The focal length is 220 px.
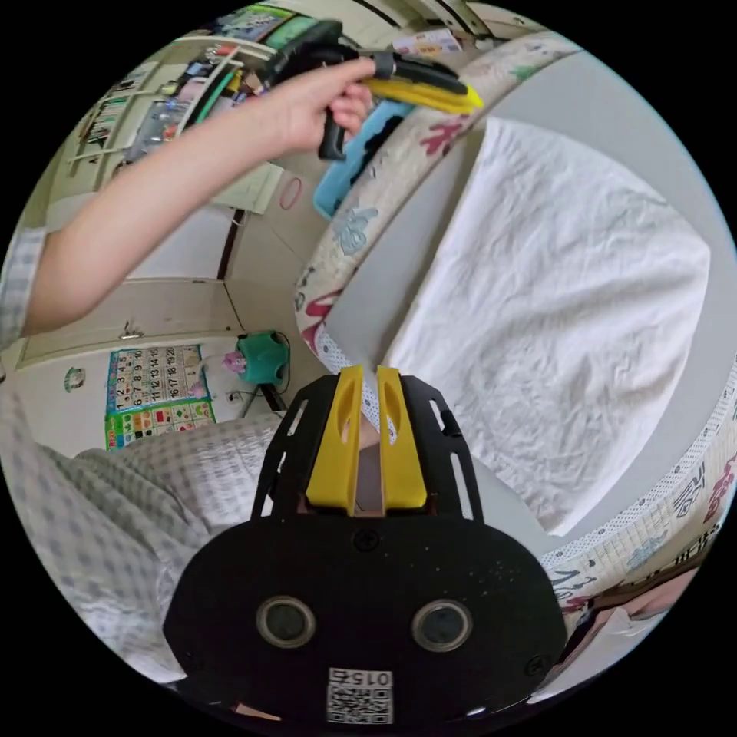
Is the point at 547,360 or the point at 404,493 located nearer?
the point at 404,493

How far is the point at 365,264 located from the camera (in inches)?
13.07

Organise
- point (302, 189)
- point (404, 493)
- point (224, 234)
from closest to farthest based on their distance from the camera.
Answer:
point (404, 493), point (302, 189), point (224, 234)

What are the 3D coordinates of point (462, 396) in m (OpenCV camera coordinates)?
(0.122, 0.026, 0.274)

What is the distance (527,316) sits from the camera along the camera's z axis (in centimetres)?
20.9

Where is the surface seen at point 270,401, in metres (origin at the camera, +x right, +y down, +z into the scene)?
(-0.888, 0.221, 1.797)

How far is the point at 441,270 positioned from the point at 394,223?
4.54 inches

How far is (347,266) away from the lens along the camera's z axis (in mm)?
365

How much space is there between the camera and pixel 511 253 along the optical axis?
205mm

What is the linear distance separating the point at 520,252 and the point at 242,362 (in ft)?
5.700

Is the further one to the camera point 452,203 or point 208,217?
point 208,217

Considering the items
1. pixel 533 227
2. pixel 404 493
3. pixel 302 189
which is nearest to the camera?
pixel 404 493

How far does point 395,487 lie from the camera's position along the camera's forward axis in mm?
63

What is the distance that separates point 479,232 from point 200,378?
6.854 feet

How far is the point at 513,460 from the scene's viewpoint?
0.236 meters

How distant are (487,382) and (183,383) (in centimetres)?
205.9

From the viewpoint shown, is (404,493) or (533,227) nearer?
(404,493)

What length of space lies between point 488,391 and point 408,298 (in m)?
0.170

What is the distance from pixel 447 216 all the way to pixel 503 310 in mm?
152

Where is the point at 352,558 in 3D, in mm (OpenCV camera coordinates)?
(-4, 43, 41)

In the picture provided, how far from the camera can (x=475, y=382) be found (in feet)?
0.854

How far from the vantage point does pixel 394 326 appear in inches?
12.56

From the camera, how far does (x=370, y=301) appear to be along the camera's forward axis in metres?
0.338
